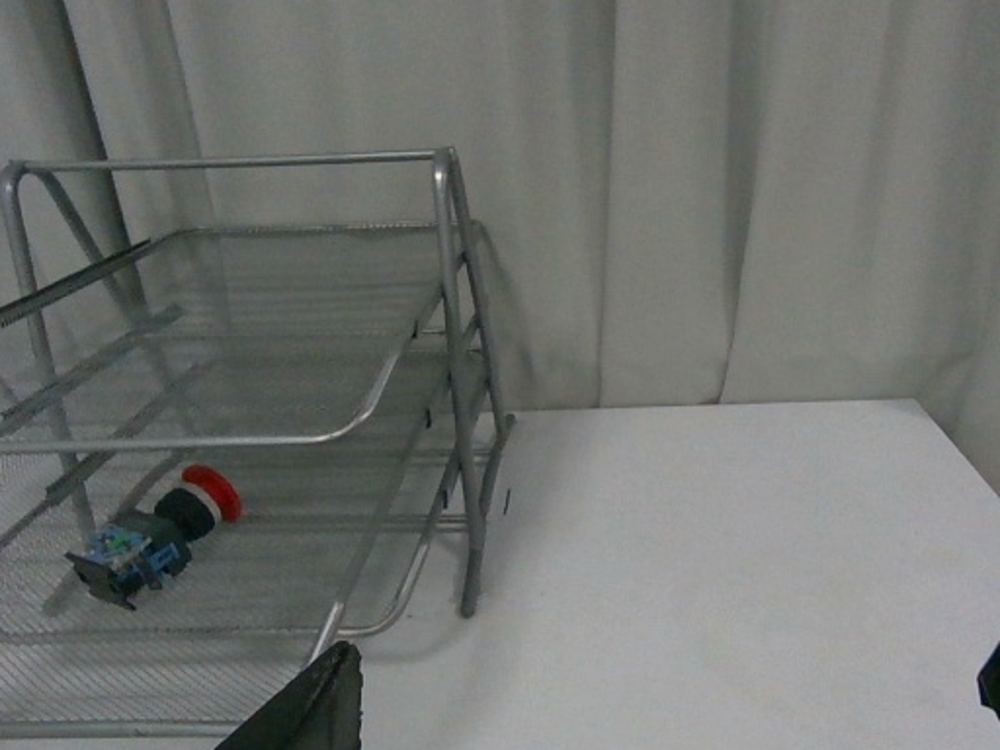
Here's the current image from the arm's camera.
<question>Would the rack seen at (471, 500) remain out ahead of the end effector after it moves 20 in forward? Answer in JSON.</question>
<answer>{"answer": false}</answer>
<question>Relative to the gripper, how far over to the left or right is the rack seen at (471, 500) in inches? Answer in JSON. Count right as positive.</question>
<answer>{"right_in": -3.4}</answer>
